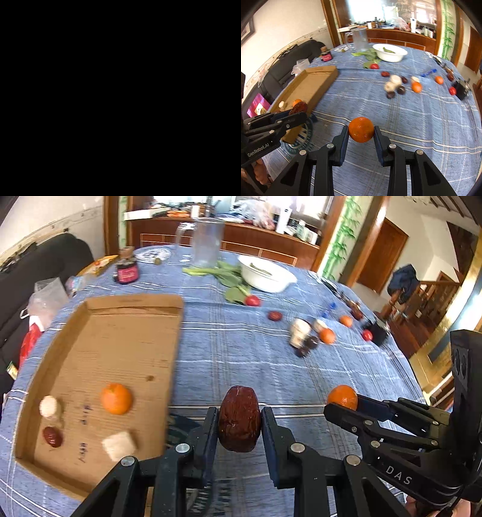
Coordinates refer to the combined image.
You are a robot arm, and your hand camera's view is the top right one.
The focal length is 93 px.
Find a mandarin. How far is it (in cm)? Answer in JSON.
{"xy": [361, 129], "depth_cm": 10.3}
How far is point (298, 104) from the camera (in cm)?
12.9
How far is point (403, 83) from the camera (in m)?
0.27
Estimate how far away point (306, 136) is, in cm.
19.8
